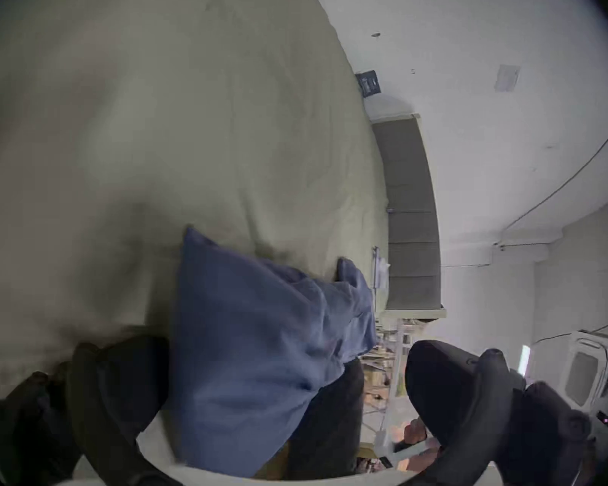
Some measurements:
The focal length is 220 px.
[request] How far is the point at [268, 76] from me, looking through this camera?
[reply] about 5.8 inches
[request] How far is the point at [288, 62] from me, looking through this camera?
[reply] about 7.2 inches
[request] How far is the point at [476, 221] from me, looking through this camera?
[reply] about 86.6 inches
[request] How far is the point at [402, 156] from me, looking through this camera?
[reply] about 42.0 inches
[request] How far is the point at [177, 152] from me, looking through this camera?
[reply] about 3.1 inches
